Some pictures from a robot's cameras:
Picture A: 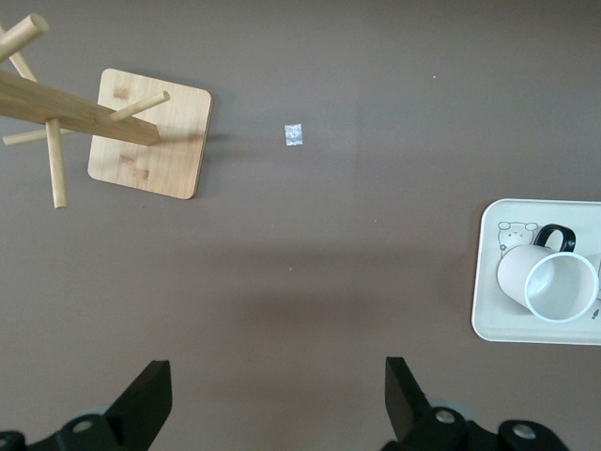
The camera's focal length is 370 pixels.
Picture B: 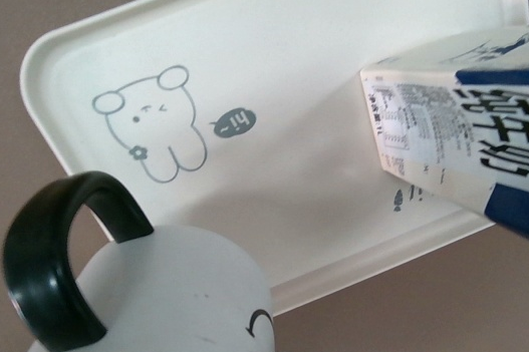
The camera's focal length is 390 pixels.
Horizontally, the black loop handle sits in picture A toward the right.
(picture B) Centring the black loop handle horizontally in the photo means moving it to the right.
